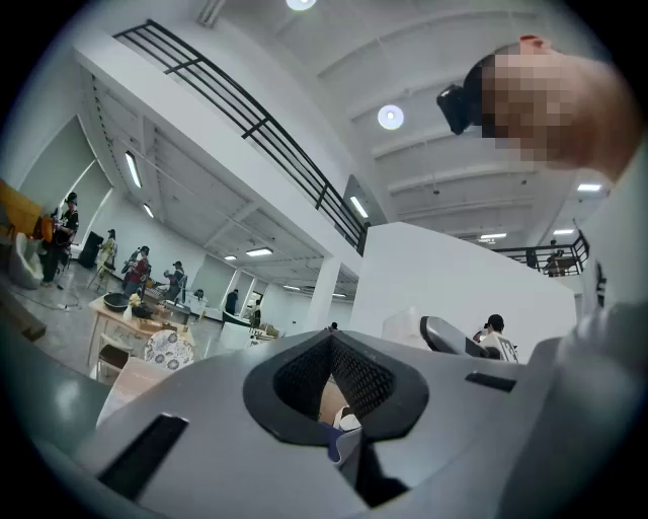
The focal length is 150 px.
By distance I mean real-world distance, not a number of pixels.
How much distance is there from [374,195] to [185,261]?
7.284 meters

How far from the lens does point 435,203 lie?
5.043 metres

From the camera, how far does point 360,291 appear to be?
3098 millimetres

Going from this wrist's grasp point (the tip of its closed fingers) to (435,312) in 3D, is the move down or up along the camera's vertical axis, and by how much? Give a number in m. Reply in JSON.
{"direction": "down", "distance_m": 0.883}

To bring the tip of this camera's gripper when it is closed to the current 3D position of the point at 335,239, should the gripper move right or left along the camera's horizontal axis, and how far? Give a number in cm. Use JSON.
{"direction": "right", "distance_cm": 15.5}

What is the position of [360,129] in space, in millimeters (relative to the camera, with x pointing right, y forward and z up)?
(1012, 3649, 3735)

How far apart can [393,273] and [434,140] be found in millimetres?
4097

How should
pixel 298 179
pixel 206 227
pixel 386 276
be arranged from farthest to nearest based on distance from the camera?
pixel 206 227 > pixel 386 276 > pixel 298 179

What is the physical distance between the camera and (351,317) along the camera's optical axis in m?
2.929

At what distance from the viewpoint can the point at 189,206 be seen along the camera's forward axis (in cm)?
271.2

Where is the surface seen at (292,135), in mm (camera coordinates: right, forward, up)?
(-586, 2190, 2092)

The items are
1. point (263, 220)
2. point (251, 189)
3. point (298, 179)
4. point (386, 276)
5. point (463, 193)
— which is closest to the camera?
point (251, 189)

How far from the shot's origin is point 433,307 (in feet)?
7.267

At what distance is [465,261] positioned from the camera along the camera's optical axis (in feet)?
7.148

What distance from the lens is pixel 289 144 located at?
2143mm

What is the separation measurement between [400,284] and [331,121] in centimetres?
390.9

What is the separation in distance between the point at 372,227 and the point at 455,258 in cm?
200.6

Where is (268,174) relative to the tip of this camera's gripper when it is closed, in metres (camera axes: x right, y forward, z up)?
(-0.703, 1.549, 1.048)

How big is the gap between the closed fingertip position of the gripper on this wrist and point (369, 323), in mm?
2962

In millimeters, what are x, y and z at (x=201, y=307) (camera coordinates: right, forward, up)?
(-4762, 4764, -1945)

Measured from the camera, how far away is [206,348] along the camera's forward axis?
2.785 meters

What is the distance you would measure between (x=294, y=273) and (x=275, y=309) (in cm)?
268.0

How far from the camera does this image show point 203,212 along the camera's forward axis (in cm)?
285.1

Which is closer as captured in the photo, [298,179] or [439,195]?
[298,179]

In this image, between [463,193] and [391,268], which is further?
[463,193]

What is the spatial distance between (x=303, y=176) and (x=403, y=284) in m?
2.607

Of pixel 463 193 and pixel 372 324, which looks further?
pixel 463 193
